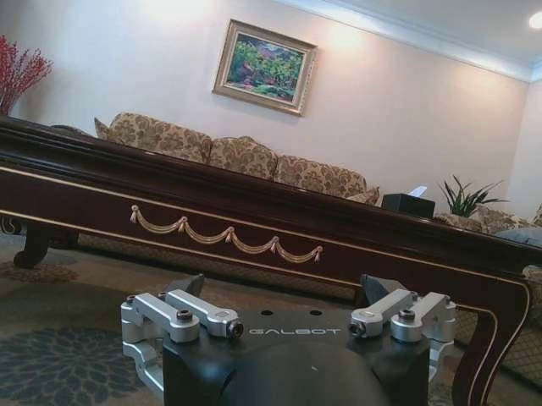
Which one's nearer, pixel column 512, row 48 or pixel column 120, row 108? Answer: pixel column 120, row 108
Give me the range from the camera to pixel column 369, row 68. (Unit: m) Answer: 2.96 metres
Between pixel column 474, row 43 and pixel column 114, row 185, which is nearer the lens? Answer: pixel column 114, row 185
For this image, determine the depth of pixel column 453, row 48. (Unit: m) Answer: 3.08 metres
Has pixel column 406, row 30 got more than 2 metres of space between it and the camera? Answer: yep
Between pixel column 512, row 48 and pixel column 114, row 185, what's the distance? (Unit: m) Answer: 3.80 metres
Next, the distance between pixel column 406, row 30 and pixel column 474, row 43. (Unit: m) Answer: 0.69 metres
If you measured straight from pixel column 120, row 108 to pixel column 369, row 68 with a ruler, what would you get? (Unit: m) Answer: 2.17 metres
